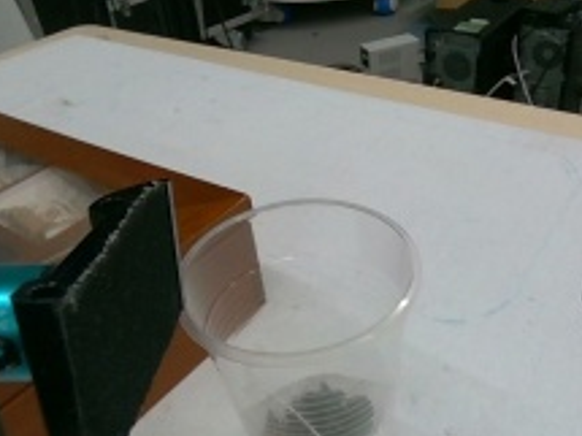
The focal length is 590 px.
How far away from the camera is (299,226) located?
199 mm

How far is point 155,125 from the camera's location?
1.578ft

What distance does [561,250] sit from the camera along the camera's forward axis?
300 mm

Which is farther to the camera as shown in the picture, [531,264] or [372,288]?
[531,264]

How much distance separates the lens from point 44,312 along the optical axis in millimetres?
71

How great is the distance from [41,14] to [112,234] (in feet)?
6.95

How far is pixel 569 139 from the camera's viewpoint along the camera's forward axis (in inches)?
15.36

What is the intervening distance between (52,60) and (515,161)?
491 mm

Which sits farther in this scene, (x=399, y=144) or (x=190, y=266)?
(x=399, y=144)

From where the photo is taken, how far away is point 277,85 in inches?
20.49

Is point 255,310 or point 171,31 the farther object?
point 171,31

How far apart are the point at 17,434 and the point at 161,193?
0.14m

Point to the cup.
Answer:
(301,345)

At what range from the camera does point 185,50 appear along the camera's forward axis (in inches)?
26.73

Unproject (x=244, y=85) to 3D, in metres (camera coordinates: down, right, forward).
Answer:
(-0.117, -0.039, 0.533)

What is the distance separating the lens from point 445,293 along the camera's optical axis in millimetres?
284

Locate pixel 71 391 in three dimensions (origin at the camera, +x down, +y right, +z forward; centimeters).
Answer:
(2.1, -2.7, 7.3)

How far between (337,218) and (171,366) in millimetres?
108
